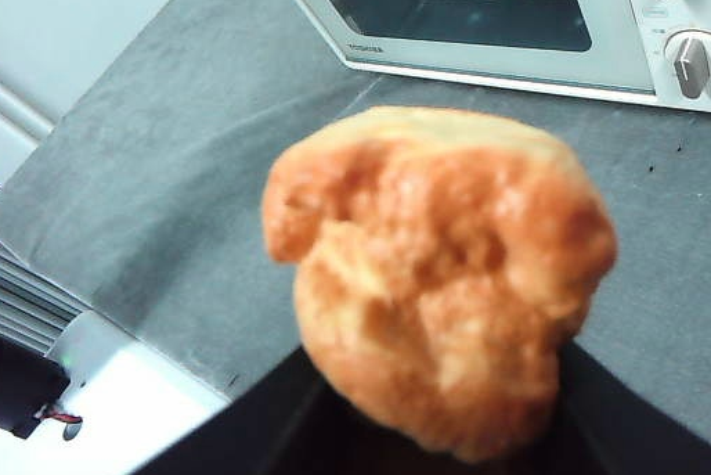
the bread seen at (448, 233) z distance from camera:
8 centimetres
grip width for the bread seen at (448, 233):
5 centimetres
